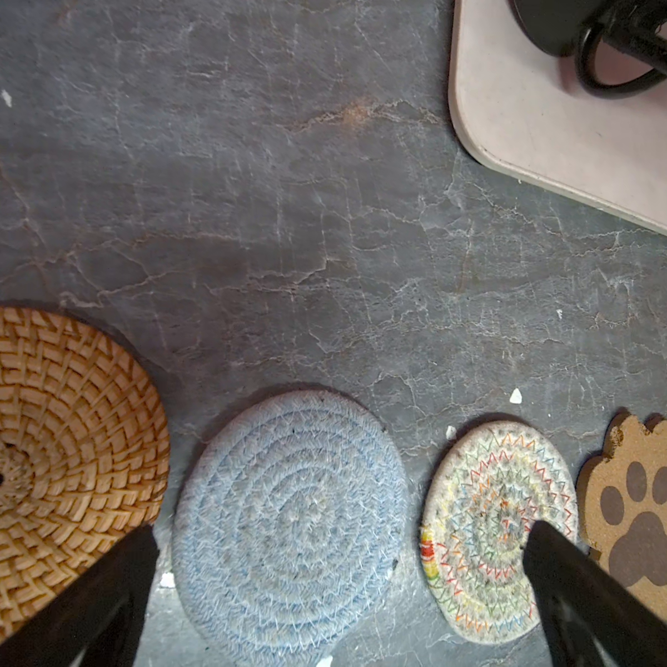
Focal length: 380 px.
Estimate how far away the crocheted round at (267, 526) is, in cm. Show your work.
Actual size ≈ 10.2 cm
Opposite edges: (175, 517), (400, 539)
Size in pixels = sqrt((400 - 175)^2 + (539 - 517)^2) = 226 px
Depth = focal length * actual size / size in pixels = 380 * 10.2 / 226 = 17.2 cm
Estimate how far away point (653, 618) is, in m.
0.06
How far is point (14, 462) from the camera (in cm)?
13.1
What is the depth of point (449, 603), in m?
0.19
